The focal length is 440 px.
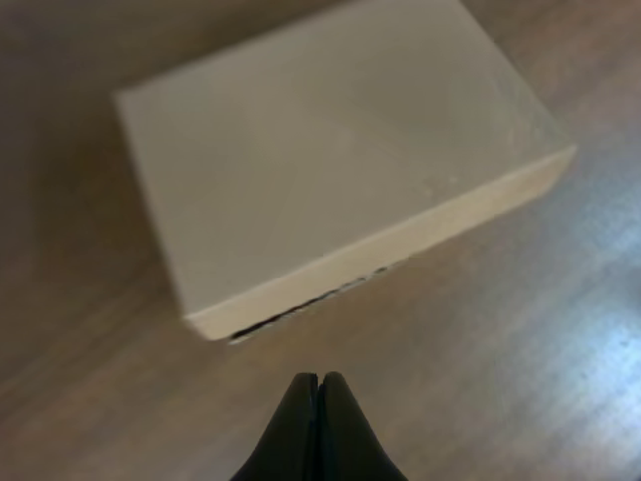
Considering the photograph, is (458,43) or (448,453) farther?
(448,453)

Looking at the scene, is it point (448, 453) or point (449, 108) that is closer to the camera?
point (449, 108)

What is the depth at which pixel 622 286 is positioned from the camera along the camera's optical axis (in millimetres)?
333

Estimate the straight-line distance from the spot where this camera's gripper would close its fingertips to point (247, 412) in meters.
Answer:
0.242

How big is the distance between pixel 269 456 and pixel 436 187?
0.161 m

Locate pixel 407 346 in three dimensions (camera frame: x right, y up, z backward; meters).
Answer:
(0.065, -0.079, -0.322)

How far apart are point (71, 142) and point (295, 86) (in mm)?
211

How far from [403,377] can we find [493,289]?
9.6 centimetres

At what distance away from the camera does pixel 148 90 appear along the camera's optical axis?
234mm

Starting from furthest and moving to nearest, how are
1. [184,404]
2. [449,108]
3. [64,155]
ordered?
1. [64,155]
2. [184,404]
3. [449,108]

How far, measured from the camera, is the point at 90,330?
1.043ft

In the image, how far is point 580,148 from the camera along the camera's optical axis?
0.346m

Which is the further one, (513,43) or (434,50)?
(513,43)

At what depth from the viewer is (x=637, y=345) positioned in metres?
0.328

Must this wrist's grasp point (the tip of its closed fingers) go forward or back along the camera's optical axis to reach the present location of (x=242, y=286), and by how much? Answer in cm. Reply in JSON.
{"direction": "forward", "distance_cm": 9.3}

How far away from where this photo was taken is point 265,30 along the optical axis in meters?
0.351

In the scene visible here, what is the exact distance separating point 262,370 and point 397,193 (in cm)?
18.3

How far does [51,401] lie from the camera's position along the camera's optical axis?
31.1 cm

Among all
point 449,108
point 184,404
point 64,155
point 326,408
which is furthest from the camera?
point 64,155

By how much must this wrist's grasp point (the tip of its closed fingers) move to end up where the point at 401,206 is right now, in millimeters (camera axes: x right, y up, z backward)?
(37, 49, -101)

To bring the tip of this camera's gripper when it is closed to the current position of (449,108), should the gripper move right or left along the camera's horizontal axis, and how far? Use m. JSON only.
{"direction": "right", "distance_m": 0.064}

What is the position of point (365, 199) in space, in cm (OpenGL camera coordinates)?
(2.1, 1.9, -19.9)

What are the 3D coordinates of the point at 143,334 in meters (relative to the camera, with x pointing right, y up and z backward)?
(-0.130, -0.069, -0.318)

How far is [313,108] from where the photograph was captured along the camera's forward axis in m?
0.220

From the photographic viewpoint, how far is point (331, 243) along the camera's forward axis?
0.632ft

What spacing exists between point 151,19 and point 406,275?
28.9cm
